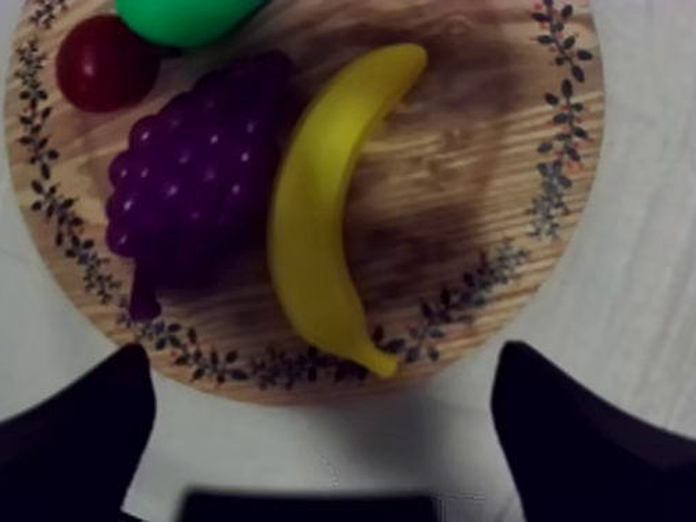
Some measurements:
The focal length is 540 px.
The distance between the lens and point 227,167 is 21 centimeters.
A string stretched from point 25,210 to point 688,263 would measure 36 centimeters.
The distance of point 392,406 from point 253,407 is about 7 centimeters.
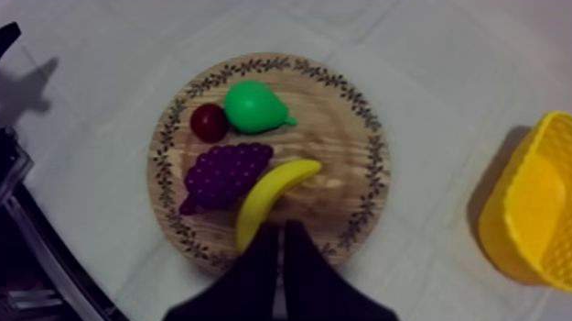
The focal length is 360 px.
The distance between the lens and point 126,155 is 45 centimeters.
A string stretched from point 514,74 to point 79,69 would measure 72 centimeters.
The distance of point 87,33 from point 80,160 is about 24 centimeters.
